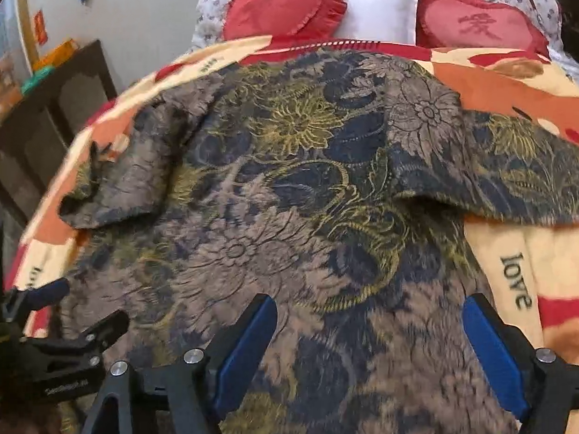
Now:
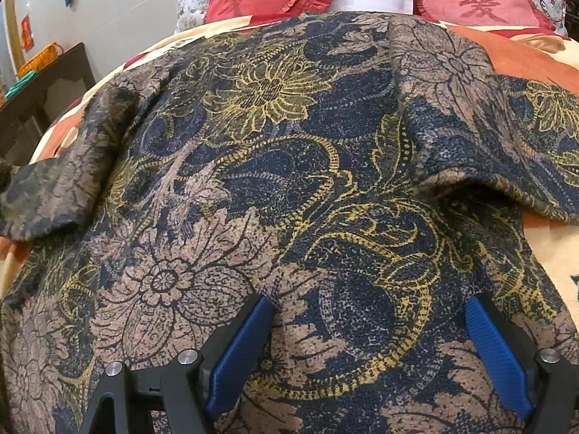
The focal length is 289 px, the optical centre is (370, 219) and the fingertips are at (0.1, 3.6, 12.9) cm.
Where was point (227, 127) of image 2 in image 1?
[271, 149]
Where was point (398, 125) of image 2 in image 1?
[387, 155]
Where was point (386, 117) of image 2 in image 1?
[379, 149]
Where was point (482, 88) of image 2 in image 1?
[446, 128]
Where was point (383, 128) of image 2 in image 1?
[376, 157]
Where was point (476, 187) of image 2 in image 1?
[426, 199]
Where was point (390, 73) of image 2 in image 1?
[383, 117]
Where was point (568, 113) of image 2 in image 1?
[520, 139]
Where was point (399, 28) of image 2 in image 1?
[391, 83]
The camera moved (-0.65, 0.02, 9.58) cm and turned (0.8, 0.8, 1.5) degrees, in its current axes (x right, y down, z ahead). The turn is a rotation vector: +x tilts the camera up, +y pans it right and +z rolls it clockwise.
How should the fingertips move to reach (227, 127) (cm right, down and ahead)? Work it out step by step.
Same point in image 1: (271, 149)
Lens distortion: too large to triangulate
Estimated depth ≈ 17.6 cm
Right of the camera ≈ -9.9 cm
Down from the camera ≈ -6.4 cm
Offset = (right, down, depth) − fingertips = (-9.9, -6.4, 17.6) − (0.1, 3.6, 12.9) = (-10.0, -10.0, 4.7) cm
Would the fingertips close on that exact spot? no
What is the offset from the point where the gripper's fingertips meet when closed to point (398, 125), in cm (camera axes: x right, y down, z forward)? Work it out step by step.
Same point in image 1: (387, 155)
Lens distortion: too large to triangulate
Estimated depth ≈ 16.3 cm
Right of the camera ≈ 1.7 cm
Down from the camera ≈ -5.6 cm
Offset = (right, down, depth) − fingertips = (1.7, -5.6, 16.3) − (0.1, 3.6, 12.9) = (1.6, -9.2, 3.4) cm
Would the fingertips close on that exact spot? no
